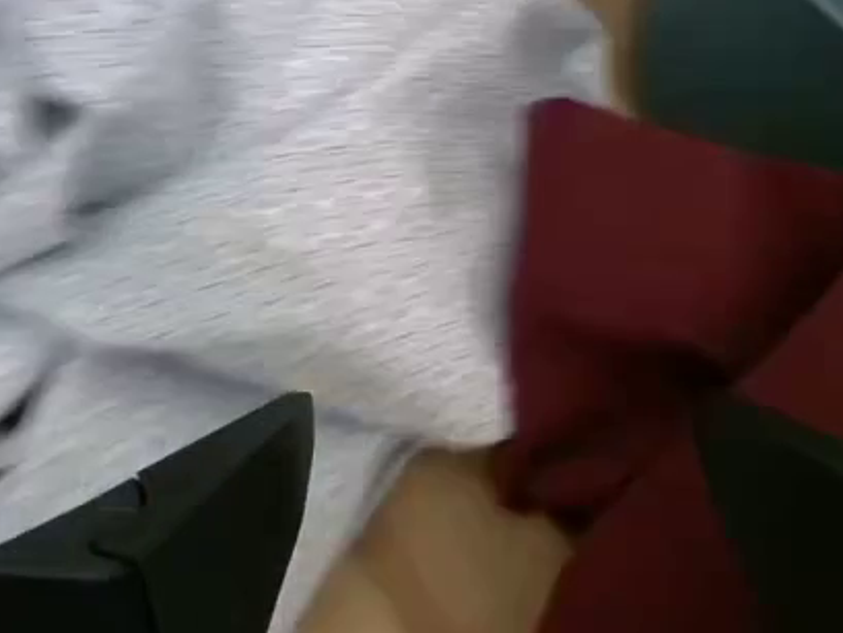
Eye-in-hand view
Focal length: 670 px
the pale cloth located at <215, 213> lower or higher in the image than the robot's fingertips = higher
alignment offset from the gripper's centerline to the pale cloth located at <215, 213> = 2.3 inches to the left, then 1.1 inches up
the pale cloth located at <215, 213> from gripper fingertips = 2.9 inches
